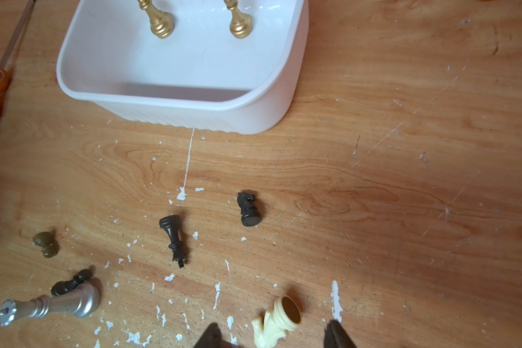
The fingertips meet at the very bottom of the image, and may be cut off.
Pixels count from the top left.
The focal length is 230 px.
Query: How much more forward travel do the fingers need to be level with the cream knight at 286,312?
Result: Roughly 6 centimeters
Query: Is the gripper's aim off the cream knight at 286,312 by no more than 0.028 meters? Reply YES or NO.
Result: NO
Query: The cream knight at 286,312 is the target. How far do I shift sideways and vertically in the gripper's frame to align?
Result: Right 1 centimeter, down 6 centimeters
